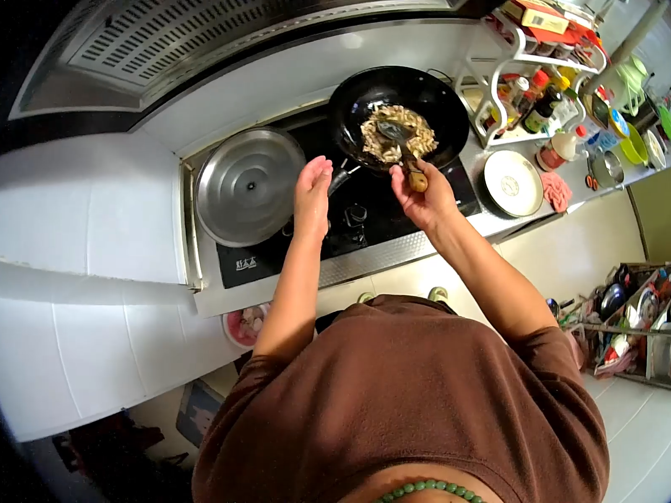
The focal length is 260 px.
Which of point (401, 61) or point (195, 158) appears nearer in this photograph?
point (401, 61)

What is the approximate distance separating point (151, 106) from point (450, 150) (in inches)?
28.02

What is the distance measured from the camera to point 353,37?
63.3 cm

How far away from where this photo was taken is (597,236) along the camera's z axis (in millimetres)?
1663

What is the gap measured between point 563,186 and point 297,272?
2.708ft

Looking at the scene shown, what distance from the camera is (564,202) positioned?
0.549 m

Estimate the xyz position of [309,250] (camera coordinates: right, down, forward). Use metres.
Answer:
(-0.039, -0.001, 0.385)

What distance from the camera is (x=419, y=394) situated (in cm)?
19.9

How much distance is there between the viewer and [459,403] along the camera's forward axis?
177 mm

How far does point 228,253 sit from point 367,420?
23.56 inches

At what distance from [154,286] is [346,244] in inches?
36.39

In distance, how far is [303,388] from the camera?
9.28 inches

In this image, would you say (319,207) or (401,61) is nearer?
(319,207)

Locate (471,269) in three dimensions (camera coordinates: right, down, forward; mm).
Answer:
(182, 25, 313)

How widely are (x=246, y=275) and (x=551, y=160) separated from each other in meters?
0.952

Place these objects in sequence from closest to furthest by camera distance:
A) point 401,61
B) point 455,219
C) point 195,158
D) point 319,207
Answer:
1. point 455,219
2. point 319,207
3. point 401,61
4. point 195,158

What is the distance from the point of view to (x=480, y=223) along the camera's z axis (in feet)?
2.005

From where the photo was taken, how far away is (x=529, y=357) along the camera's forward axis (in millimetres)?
220

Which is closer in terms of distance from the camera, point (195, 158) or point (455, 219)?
point (455, 219)

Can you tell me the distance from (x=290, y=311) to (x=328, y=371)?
148mm

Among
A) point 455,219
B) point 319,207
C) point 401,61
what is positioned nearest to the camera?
point 455,219

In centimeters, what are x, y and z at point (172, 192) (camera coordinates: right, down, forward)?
(-51.0, -17.7, 66.8)

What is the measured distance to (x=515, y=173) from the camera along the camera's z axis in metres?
0.586
